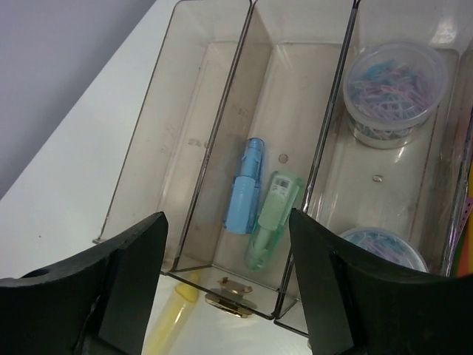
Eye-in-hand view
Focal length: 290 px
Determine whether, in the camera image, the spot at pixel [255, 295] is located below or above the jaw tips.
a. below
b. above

a.

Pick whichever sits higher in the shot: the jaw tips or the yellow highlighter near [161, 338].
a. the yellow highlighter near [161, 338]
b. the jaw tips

b.

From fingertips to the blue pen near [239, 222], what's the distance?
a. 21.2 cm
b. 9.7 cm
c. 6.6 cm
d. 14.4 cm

b.

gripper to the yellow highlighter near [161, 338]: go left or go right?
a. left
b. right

a.

